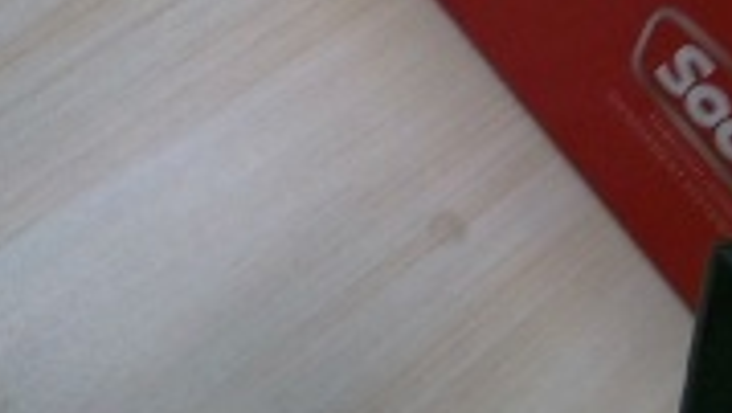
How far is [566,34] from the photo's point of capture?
15.3cm

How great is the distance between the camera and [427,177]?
15.4cm

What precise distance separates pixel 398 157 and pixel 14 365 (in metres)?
0.072

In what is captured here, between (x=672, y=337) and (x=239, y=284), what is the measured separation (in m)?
0.073

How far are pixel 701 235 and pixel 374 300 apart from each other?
53 mm

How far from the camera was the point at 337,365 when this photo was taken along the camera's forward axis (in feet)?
0.443

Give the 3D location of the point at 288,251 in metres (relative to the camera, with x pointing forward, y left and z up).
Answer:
(0.140, 0.013, -0.007)

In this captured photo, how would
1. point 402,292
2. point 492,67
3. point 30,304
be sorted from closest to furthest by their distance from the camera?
point 30,304 → point 402,292 → point 492,67

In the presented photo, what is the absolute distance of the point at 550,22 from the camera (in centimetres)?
15.4

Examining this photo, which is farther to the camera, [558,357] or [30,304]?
[558,357]

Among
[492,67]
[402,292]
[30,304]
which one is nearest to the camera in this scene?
[30,304]

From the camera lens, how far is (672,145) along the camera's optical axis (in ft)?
0.486

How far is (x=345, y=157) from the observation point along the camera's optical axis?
15.1 cm

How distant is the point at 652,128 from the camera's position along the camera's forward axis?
149 mm

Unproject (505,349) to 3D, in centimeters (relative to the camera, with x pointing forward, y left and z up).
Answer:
(14.6, -2.1, -2.3)

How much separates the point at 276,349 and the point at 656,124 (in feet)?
0.226

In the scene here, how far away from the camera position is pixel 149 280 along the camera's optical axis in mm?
131

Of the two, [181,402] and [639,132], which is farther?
[639,132]

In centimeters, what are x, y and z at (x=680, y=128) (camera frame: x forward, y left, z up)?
(14.6, -4.7, 1.2)

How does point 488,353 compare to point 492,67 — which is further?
point 492,67

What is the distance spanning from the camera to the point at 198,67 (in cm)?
14.9

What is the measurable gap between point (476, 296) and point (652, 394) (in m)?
0.032

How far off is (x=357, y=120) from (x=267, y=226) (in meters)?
0.026
